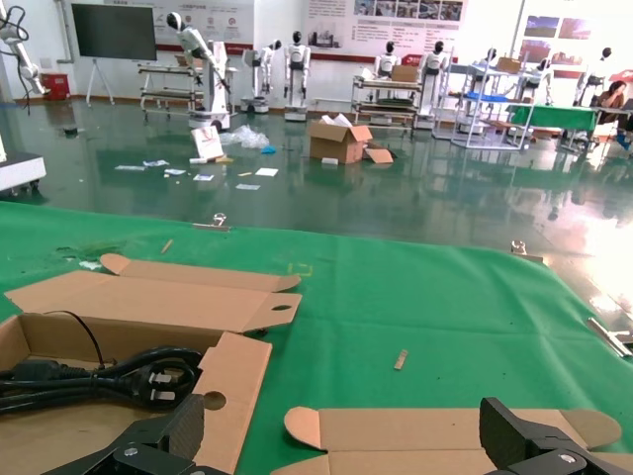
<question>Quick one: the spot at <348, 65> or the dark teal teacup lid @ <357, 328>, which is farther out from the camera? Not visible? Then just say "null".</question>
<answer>null</answer>
